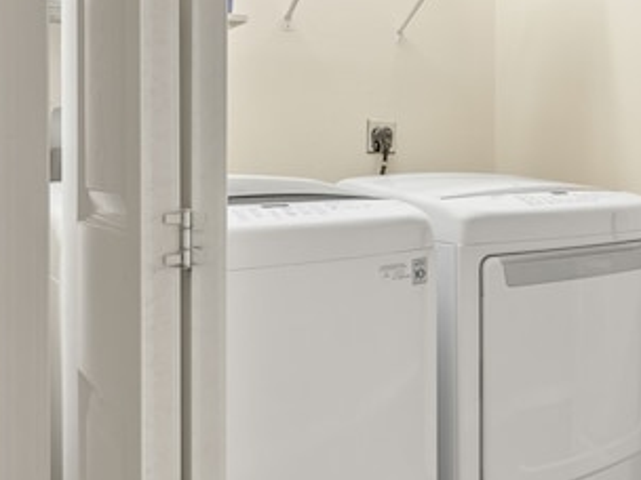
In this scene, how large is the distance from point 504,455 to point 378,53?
1419 mm

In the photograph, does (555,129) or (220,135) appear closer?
(220,135)

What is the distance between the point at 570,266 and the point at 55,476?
1.15 meters

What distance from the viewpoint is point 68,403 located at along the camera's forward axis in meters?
1.23

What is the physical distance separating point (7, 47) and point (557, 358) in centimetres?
134

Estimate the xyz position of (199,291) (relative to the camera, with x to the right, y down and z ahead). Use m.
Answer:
(-0.13, 0.06, 0.86)

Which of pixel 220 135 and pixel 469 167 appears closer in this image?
pixel 220 135

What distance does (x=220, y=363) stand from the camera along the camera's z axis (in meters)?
0.88

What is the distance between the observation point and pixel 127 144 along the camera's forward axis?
0.88 meters

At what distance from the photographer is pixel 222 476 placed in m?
0.89

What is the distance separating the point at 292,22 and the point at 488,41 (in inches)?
34.4

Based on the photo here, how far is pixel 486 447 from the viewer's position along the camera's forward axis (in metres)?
1.59

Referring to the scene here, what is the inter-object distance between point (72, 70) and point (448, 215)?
823 mm

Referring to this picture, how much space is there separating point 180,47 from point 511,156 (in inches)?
79.9

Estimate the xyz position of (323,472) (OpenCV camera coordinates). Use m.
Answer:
(0.02, 0.44, 1.38)

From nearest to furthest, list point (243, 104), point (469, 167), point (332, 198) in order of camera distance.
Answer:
point (332, 198) → point (243, 104) → point (469, 167)

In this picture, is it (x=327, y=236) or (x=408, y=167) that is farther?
(x=408, y=167)

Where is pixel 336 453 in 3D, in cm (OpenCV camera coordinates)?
(4, 41, 139)

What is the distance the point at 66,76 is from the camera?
1.29 m

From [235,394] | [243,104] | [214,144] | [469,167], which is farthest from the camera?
[469,167]

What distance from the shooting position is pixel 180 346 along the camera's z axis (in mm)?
859

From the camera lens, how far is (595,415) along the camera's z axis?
1.72 m

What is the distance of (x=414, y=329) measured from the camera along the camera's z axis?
146cm
